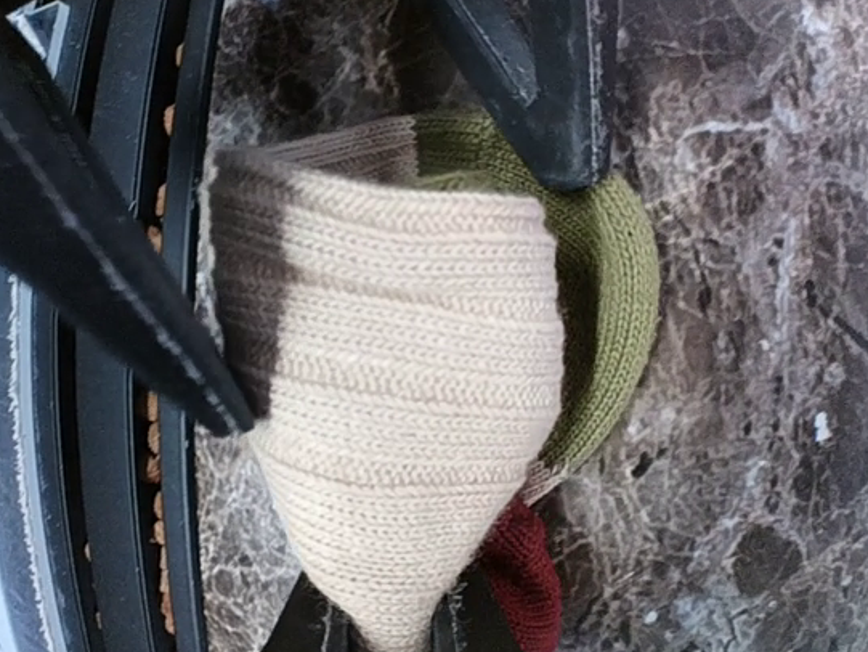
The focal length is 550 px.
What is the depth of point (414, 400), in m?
0.066
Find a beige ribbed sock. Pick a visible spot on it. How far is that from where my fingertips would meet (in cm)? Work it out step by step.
Where the fingertips would meet: pixel (388, 570), depth ≈ 9.4 cm
Beige ribbed sock: pixel (385, 310), depth ≈ 6.6 cm
Forward = object depth - fingertip depth = 6.6 - 9.4 = -2.8 cm
Right of the fingertips ≈ 0.0 cm
Down from the fingertips ≈ -5.0 cm
Distance = √(forward² + right² + down²) = √((-2.8)² + 0.0² + (-5.0)²) = 5.7 cm
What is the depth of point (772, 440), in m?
0.086
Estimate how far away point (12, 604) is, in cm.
14.0
